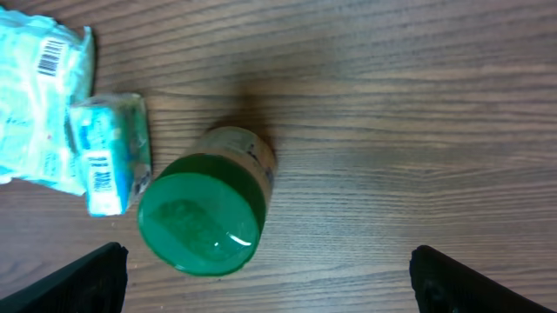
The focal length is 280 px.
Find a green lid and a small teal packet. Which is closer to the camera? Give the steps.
Green lid: at (200, 214), depth ≈ 14.2 cm
Small teal packet: at (109, 116), depth ≈ 16.8 cm
Comparison: 14.2 < 16.8
Answer: green lid
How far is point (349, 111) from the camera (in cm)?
19.9
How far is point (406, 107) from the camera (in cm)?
19.4
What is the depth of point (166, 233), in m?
0.15
